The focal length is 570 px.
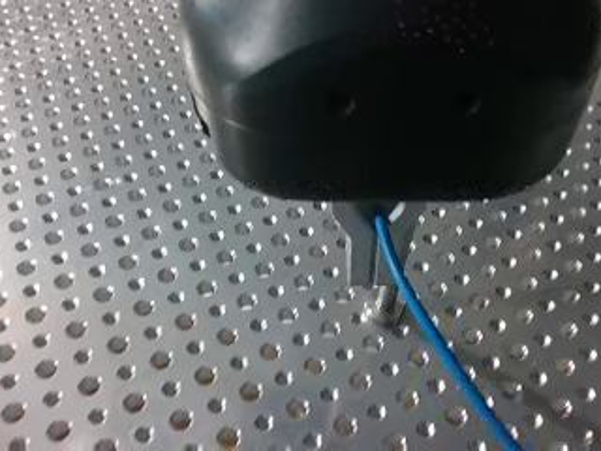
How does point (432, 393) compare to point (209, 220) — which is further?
point (209, 220)

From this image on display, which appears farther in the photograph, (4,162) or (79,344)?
(4,162)

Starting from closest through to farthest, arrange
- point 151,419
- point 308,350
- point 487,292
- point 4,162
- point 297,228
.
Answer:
1. point 151,419
2. point 308,350
3. point 487,292
4. point 297,228
5. point 4,162

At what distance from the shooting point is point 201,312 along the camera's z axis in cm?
25.5

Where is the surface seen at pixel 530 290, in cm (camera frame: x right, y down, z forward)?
(11.0, 3.1, 26.8)

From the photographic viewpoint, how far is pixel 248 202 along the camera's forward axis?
30.2cm

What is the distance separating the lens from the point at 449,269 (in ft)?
0.90

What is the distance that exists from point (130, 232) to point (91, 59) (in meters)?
0.16

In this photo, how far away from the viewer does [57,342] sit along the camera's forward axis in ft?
0.80

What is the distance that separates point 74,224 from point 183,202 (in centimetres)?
5.3

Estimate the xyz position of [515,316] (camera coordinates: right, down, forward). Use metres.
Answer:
(0.099, 0.042, 0.257)

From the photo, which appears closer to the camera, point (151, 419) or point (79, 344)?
point (151, 419)

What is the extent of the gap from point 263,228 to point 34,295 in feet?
0.35

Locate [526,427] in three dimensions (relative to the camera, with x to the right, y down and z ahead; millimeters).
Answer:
(90, 81, 222)

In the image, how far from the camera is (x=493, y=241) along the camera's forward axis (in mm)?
289

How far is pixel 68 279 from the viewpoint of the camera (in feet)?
0.88

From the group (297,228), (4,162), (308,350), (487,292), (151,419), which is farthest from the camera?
(4,162)

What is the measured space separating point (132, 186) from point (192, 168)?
3.3cm

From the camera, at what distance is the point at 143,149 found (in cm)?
32.7

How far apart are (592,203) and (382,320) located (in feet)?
0.48

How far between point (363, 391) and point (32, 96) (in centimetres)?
26.6

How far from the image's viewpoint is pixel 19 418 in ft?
0.73

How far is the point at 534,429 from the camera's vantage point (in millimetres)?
222
